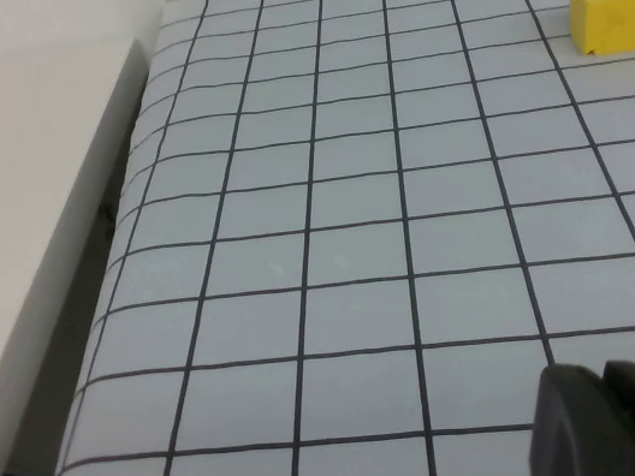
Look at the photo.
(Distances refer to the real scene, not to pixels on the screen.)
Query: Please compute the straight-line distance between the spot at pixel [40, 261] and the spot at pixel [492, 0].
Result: 0.342 m.
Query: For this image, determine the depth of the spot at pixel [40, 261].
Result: 0.387 m.
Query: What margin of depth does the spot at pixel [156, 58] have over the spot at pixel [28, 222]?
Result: 0.113 m.
